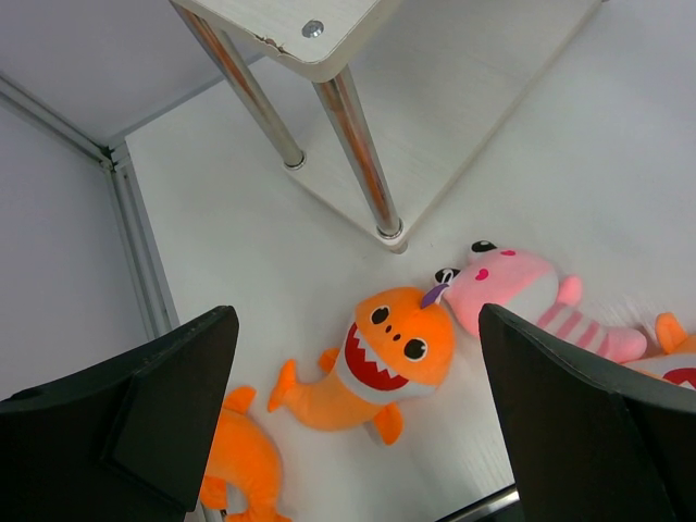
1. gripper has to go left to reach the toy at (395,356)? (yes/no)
No
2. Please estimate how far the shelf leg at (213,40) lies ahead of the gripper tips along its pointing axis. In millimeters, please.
278 millimeters
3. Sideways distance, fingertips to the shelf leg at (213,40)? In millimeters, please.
118 millimeters left
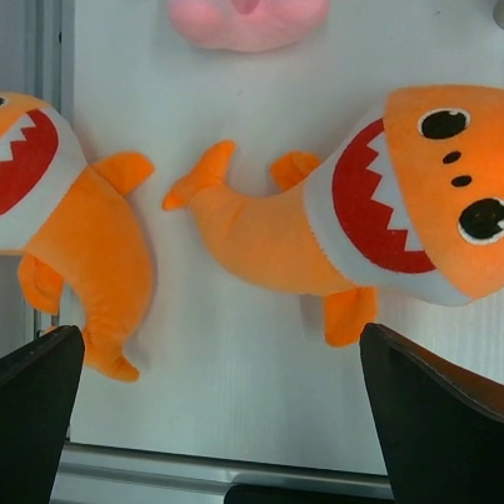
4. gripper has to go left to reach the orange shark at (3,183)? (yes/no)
Yes
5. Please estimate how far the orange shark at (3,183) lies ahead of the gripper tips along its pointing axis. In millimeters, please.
156 millimeters
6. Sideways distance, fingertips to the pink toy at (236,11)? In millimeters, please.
9 millimeters right
